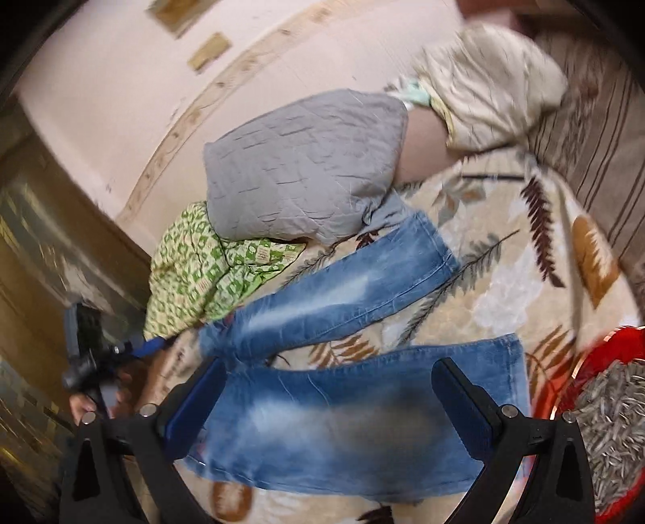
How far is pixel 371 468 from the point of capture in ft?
0.644

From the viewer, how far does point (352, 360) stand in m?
0.349

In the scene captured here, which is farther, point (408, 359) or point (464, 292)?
point (464, 292)

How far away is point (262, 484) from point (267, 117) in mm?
770

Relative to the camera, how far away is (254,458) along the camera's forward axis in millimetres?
286

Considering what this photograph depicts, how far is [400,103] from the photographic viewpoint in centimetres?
44.1

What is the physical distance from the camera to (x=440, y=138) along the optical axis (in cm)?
46.0

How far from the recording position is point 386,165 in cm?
47.6

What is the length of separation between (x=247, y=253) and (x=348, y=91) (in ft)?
1.625

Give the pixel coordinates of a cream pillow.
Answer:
[492,80]

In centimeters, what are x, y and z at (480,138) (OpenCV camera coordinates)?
(34.2, -32.4, 40.1)

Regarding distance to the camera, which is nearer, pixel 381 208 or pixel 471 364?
pixel 471 364

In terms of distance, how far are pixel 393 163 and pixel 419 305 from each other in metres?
0.338

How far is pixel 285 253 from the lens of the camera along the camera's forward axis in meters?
0.621

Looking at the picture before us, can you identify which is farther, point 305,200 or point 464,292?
point 305,200

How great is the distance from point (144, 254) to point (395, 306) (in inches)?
55.83

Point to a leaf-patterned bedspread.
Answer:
(504, 282)

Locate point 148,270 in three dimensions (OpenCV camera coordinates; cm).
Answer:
(-102.6, -8.0, 115.8)

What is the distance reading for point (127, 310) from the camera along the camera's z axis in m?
0.997

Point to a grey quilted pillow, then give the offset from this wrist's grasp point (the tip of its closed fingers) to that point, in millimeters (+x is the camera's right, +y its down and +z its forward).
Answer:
[302, 169], offset (-54, -284, 363)

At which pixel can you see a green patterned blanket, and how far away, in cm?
(201,274), 64.6 cm
